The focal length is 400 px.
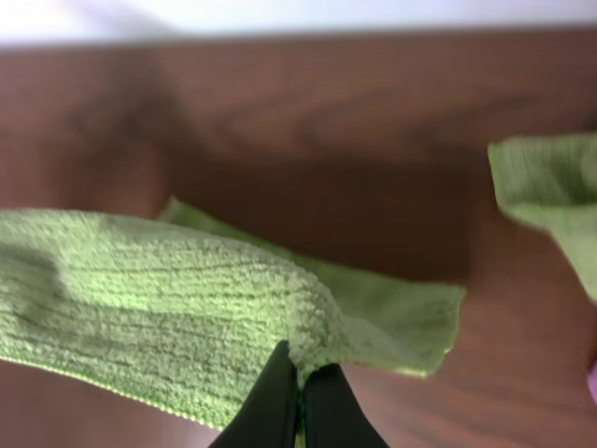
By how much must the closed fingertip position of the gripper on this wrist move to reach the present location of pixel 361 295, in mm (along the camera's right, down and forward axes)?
(52, 24, 238)

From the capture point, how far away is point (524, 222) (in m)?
0.310

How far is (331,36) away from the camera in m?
0.406

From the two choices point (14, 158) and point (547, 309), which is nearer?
point (547, 309)

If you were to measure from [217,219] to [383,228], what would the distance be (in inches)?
6.27

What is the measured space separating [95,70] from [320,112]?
0.997ft

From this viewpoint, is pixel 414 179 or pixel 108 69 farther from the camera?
pixel 108 69

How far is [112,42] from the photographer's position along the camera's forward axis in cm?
49.9

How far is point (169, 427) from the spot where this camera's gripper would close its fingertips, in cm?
31.9

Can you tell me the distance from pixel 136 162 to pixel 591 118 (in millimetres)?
427

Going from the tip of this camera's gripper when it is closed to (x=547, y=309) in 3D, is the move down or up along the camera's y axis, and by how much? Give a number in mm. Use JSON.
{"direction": "down", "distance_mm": 28}

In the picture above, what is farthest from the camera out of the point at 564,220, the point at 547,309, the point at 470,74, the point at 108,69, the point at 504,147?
the point at 108,69

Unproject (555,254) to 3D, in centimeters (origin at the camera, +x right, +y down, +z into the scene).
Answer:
(19.2, 2.3, 29.9)

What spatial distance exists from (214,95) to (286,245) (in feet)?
0.617

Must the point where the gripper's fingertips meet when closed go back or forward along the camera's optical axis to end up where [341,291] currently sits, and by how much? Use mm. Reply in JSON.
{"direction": "forward", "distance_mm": 245}

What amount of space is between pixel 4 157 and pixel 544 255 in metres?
0.602

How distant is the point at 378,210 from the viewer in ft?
1.138

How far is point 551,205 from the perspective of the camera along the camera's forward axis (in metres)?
0.288

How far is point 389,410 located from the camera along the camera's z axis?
307 millimetres

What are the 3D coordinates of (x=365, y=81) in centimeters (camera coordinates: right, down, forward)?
(6.3, -13.5, 38.1)

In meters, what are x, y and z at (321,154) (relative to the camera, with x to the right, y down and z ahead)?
(0.022, -0.064, 0.376)

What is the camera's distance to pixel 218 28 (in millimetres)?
443

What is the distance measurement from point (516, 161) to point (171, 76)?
365 millimetres

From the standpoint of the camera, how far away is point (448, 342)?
29.1 cm

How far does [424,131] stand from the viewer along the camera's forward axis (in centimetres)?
35.2

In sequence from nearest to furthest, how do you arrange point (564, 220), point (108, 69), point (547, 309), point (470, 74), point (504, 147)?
point (564, 220) < point (547, 309) < point (504, 147) < point (470, 74) < point (108, 69)

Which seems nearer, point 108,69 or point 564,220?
point 564,220
